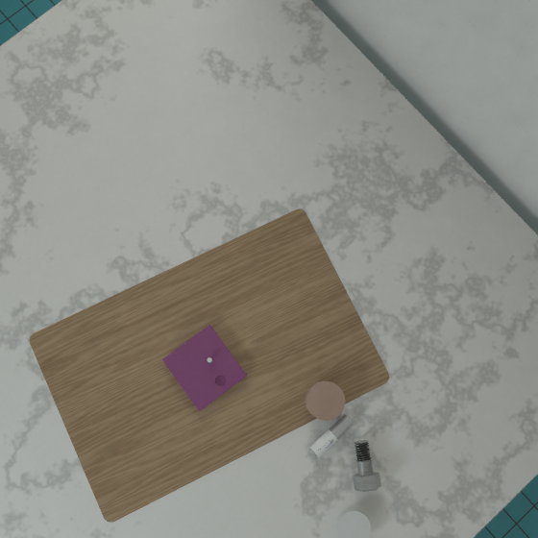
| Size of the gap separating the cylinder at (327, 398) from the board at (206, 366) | 8.5 cm |
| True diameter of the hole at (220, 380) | 1.5 cm |
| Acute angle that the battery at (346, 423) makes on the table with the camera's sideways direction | 42° |
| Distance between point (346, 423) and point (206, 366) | 20.4 cm |
